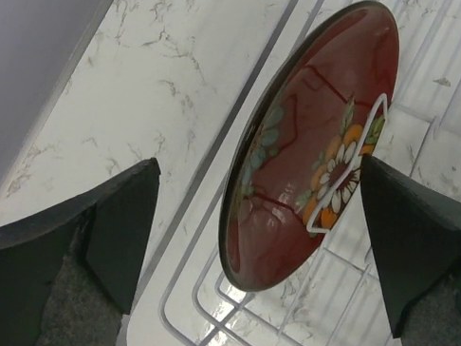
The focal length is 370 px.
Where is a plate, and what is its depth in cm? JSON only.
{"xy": [302, 134], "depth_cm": 18.0}
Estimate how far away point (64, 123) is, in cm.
33.3
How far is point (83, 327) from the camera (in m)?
0.088
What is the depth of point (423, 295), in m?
0.091
